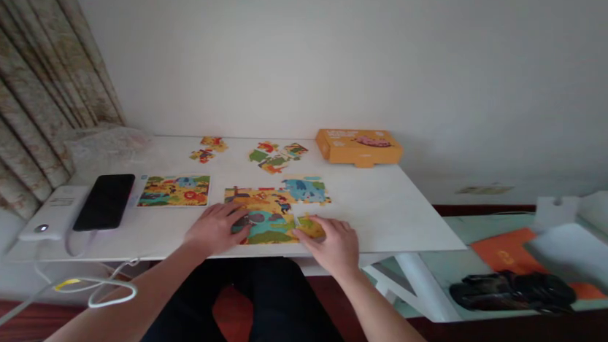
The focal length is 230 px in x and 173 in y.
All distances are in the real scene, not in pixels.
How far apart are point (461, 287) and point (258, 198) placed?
2.309 feet

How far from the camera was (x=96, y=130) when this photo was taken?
1.377 ft

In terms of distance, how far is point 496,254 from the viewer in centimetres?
87.2

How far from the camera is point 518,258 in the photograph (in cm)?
84.6

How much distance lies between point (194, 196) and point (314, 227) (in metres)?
0.287

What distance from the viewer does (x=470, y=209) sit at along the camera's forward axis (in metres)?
1.648

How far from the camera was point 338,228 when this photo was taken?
19.51 inches

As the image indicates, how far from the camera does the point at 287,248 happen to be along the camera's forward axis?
481mm

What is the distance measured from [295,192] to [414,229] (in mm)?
276

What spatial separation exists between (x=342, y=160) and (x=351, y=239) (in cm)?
30.8

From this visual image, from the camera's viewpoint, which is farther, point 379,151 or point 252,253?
point 379,151

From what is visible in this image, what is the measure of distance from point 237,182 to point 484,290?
0.782 metres

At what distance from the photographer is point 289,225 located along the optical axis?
1.702ft

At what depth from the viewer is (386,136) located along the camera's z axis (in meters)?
0.778

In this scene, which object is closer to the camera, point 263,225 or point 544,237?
point 263,225

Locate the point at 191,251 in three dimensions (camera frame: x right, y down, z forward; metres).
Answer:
(-0.197, 0.187, 0.385)

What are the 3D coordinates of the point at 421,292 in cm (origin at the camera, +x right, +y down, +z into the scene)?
(33.0, 47.1, 81.5)

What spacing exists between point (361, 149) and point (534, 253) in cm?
58.6

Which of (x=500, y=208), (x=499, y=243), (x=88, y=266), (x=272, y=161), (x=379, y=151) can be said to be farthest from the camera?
(x=500, y=208)

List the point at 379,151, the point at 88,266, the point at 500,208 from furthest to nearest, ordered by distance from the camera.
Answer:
1. the point at 500,208
2. the point at 379,151
3. the point at 88,266

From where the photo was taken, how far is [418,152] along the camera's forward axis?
48.37 inches

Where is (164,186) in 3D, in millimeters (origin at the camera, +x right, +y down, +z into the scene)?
(-340, 53, 508)
